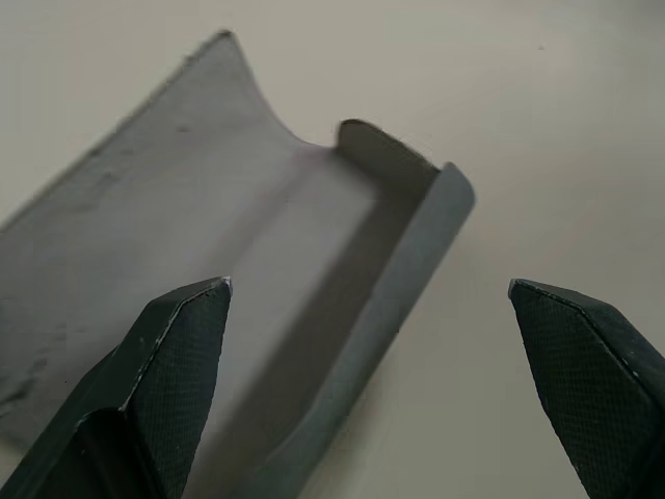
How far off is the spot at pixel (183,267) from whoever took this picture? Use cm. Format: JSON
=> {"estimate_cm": 14.5}
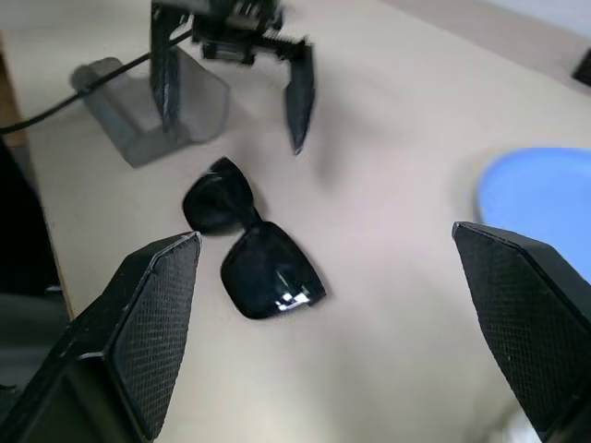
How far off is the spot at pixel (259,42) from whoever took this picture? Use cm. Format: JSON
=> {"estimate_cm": 25.3}
